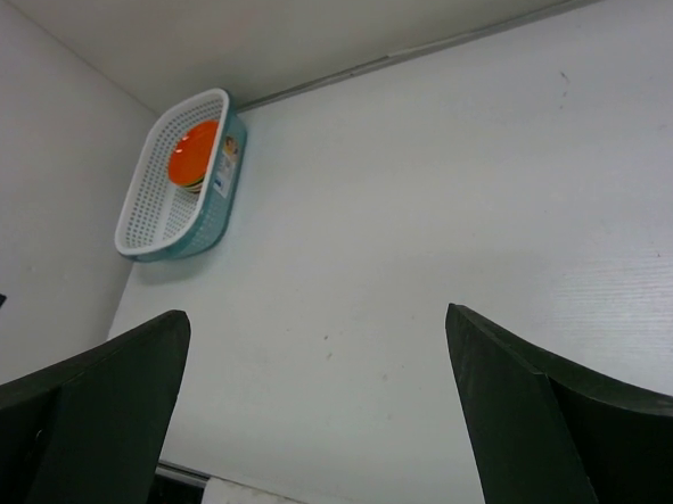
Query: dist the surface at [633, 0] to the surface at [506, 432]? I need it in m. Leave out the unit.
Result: 0.702
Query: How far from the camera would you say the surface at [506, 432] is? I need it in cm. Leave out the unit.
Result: 9.9
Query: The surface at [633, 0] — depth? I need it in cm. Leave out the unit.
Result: 58.6
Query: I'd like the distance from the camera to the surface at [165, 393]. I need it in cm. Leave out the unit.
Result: 12.8
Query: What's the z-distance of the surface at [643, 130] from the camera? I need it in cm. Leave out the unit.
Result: 50.9
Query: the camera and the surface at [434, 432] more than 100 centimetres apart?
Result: no
